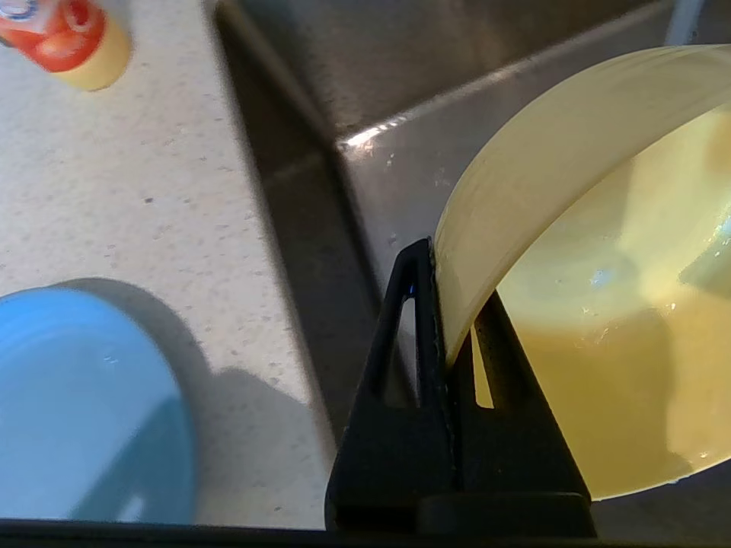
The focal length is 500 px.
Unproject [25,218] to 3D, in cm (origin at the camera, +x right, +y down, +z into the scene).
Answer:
(-22.3, -3.7, 33.3)

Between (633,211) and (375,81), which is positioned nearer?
(633,211)

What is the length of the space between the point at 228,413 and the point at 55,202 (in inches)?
7.59

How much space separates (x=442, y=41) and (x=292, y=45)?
4.82 inches

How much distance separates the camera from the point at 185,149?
30.4 cm

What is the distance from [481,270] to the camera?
0.09 m

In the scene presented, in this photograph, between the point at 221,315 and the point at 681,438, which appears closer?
the point at 681,438

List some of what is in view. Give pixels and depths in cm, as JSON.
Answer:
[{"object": "grey-blue plate", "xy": [40, 410], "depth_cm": 27.2}]

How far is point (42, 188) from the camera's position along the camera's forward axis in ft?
1.10

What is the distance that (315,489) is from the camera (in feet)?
0.74

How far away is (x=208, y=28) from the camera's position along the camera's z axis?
320mm

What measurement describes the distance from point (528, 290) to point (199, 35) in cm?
28.4

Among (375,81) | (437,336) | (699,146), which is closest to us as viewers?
(437,336)

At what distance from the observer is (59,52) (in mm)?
300

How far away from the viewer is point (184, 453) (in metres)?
0.23

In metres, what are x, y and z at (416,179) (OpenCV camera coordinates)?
(0.049, -0.089, 0.462)

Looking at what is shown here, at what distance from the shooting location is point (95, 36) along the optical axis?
307 mm
